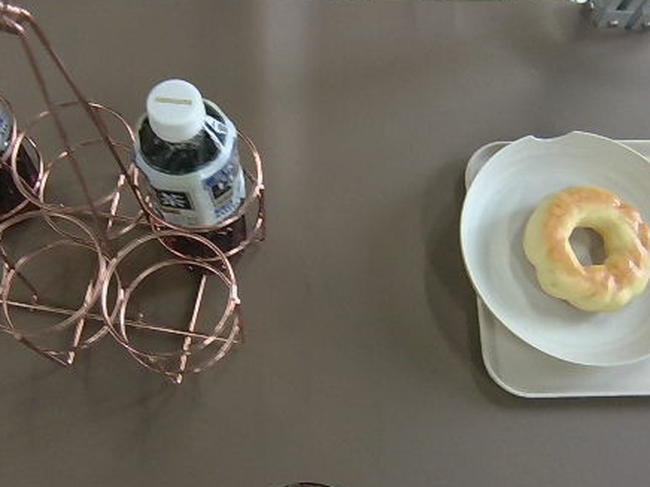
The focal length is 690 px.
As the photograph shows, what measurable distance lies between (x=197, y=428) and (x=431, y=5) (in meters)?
0.447

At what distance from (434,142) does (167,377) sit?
307 mm

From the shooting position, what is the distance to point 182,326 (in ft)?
1.791

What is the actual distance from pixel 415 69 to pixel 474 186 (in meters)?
0.143

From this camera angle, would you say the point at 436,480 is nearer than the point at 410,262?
Yes

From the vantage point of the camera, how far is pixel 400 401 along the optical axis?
1.767ft

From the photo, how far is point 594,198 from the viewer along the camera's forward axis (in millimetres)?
575

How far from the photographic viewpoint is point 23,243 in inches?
22.00

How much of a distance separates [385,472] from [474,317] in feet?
0.471

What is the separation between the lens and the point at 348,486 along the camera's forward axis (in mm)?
512

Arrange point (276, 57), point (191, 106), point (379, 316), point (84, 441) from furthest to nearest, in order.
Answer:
point (276, 57)
point (379, 316)
point (84, 441)
point (191, 106)

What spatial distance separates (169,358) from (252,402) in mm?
75

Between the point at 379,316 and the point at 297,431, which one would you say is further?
the point at 379,316

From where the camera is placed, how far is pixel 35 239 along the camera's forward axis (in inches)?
22.10

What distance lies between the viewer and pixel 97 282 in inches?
21.21

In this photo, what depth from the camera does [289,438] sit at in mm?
521

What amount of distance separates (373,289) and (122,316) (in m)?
0.202

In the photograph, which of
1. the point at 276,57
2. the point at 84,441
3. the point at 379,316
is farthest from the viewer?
the point at 276,57

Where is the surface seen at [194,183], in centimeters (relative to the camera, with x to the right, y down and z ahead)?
(-7.7, -3.5, 40.6)

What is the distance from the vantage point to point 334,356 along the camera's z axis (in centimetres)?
54.7

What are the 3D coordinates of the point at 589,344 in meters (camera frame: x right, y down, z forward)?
(0.208, 0.080, 0.558)

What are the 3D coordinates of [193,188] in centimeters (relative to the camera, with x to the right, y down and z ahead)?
(-7.8, -3.3, 40.9)

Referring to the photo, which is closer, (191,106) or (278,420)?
(191,106)
